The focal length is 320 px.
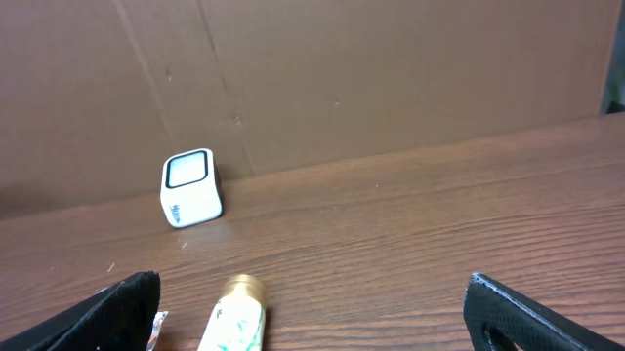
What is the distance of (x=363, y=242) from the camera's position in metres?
0.402

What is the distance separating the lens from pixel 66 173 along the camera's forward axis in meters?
0.692

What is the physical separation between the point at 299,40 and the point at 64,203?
25.55 inches

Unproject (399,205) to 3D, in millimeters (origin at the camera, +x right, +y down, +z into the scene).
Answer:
(131, 45, 461)

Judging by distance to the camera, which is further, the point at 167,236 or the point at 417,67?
the point at 417,67

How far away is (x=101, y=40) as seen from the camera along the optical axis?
570mm

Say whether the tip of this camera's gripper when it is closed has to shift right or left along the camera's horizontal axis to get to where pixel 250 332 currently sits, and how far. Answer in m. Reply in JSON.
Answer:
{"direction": "left", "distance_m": 0.050}

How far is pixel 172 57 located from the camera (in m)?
0.577

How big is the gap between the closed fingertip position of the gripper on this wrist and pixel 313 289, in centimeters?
26.9

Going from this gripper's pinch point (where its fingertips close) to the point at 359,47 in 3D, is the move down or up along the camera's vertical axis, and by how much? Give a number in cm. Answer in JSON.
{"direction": "up", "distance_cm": 25.9}

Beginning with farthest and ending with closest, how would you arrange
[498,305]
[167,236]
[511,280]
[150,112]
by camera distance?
1. [150,112]
2. [167,236]
3. [511,280]
4. [498,305]

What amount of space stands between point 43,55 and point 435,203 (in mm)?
737

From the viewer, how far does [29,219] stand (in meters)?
0.704

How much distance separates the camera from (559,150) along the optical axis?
0.510 m

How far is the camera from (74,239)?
0.570 m

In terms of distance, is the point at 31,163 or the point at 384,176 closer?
the point at 384,176

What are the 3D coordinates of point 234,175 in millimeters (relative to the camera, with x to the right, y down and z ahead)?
(-160, 4, 676)

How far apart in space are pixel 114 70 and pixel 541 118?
0.816 meters

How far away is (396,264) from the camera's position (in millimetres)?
355

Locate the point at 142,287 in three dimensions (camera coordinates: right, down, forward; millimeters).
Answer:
(-47, 32, 88)

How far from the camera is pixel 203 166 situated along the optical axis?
0.552 metres

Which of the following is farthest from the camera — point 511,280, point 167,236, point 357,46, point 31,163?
point 31,163

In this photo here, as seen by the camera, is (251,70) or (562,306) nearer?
(562,306)

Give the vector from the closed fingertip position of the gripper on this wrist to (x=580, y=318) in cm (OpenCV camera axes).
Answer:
(22.4, 8.4, 16.5)

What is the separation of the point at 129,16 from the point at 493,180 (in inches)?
26.04

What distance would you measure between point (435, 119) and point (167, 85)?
51.6 cm

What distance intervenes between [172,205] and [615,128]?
755 millimetres
